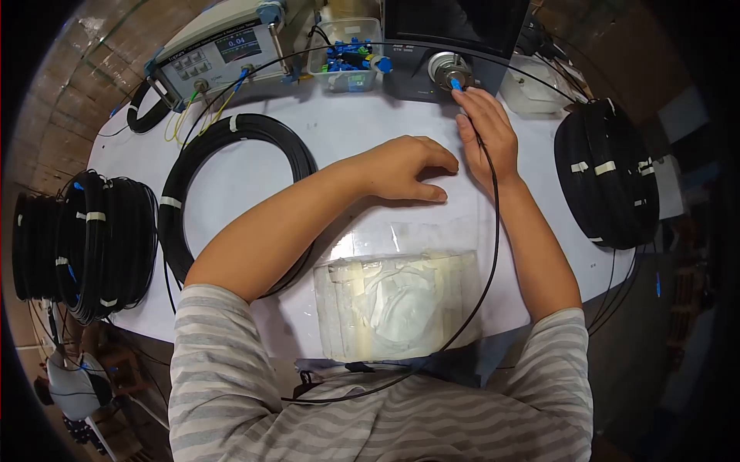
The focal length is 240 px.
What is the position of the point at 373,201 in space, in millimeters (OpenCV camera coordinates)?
(16, -49, 345)

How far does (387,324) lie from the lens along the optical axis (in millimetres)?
285

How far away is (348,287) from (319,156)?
0.21m

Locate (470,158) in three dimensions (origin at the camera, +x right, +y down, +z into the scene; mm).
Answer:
(145, -102, 284)

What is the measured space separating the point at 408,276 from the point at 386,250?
59 millimetres

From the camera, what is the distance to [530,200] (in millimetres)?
278

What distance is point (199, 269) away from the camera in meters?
0.23

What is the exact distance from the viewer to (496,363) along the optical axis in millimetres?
436

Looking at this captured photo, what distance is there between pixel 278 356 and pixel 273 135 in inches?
13.64

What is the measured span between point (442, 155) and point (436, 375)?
0.41 metres

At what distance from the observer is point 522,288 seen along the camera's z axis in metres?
0.30

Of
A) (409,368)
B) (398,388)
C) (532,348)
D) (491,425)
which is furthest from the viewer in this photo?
(409,368)

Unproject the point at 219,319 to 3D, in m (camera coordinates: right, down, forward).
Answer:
(-0.141, 0.083, 0.193)

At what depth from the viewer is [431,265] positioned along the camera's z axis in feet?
0.97

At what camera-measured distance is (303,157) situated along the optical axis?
0.32m

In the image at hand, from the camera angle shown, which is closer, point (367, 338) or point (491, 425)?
point (491, 425)

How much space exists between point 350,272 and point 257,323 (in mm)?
178

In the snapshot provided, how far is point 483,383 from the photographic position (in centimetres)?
42.8

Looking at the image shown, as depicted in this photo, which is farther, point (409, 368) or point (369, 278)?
point (409, 368)

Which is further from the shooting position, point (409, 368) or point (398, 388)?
point (409, 368)

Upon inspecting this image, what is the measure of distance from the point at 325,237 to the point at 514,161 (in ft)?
0.97

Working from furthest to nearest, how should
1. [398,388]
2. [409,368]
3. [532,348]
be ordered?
1. [409,368]
2. [398,388]
3. [532,348]

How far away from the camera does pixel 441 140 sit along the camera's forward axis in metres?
0.36
